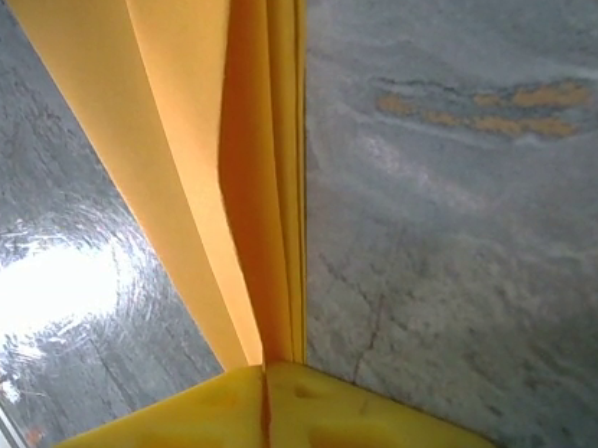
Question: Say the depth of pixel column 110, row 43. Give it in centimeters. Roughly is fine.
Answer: about 10 cm

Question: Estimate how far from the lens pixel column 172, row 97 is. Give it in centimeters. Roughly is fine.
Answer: about 9 cm

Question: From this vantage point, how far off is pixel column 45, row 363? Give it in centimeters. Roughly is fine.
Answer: about 18 cm

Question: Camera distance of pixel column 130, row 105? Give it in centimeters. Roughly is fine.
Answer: about 10 cm

